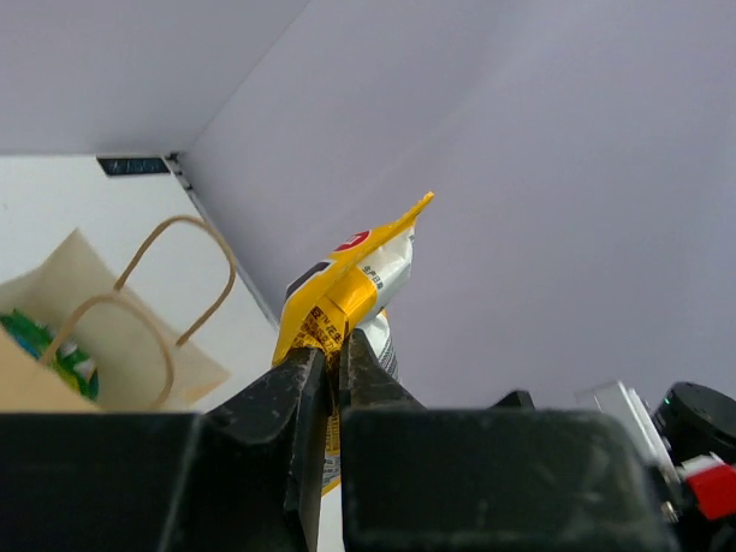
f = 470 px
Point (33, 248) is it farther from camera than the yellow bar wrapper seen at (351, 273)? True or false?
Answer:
True
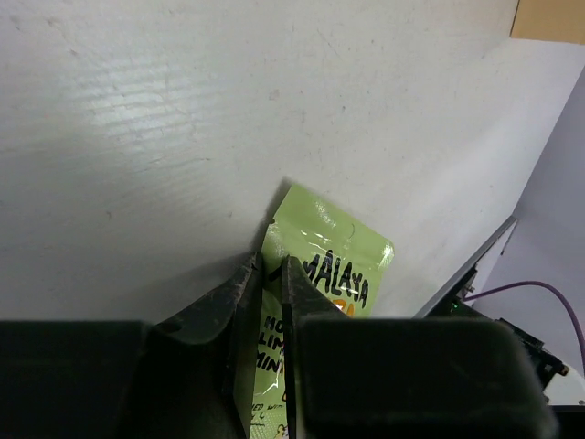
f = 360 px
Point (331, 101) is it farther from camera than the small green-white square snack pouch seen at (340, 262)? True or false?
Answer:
False
